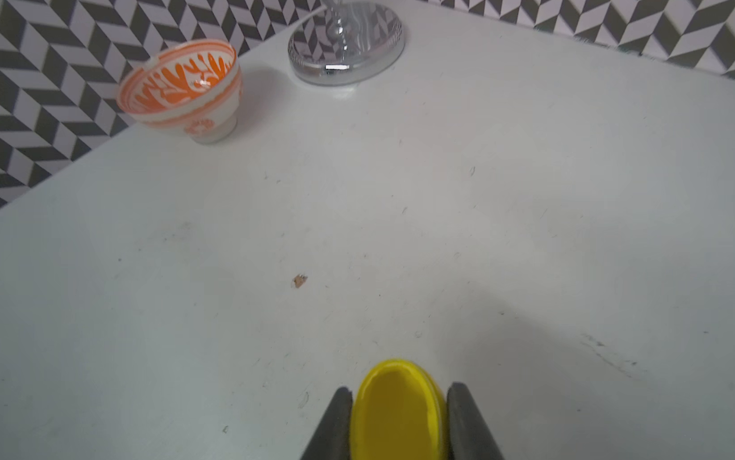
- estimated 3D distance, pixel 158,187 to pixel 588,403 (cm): 37.8
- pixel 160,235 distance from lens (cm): 26.9
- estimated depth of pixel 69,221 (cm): 30.0
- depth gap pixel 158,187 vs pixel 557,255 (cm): 10.5
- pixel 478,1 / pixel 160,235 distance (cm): 45.2
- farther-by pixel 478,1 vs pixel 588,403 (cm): 23.7
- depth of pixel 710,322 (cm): 16.4
